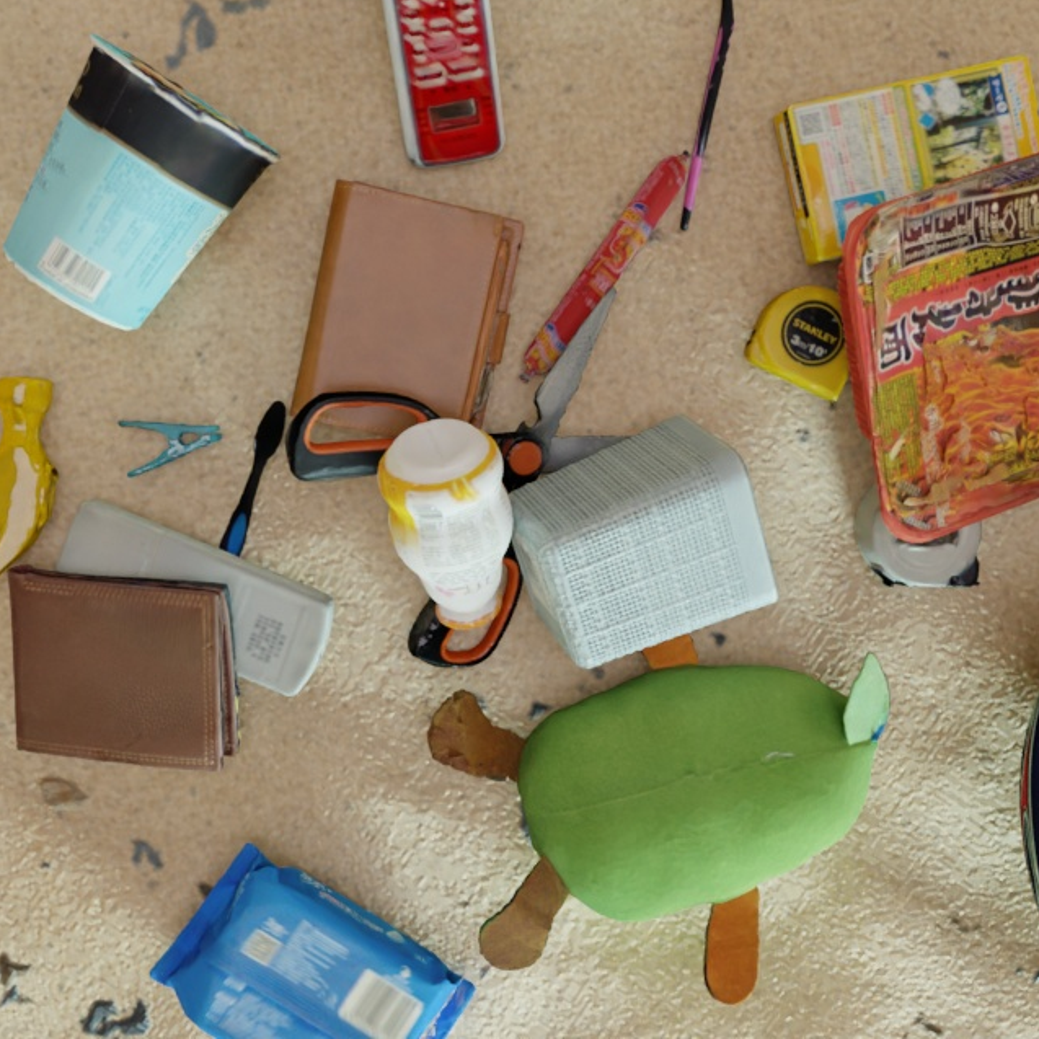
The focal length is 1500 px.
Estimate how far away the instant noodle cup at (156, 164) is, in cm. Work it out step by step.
Endpoints: (188, 91), (55, 299)
Physical size: about 12.6 cm
Size in the image = sqrt((188 - 55)^2 + (299 - 91)^2) = 247 px
Distance = focal length * physical size / size in the image = 1500 * 12.6 / 247 = 76.5 cm
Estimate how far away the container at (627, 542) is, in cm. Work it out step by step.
Endpoints: (523, 580), (754, 495)
Physical size: about 12.8 cm
Size in the image = sqrt((754 - 523)^2 + (580 - 495)^2) = 246 px
Distance = focal length * physical size / size in the image = 1500 * 12.8 / 246 = 78.0 cm
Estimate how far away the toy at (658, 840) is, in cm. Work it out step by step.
Endpoints: (427, 732), (884, 732)
Physical size: about 24.4 cm
Size in the image = 884 - 427 = 457 px
Distance = focal length * physical size / size in the image = 1500 * 24.4 / 457 = 80.1 cm
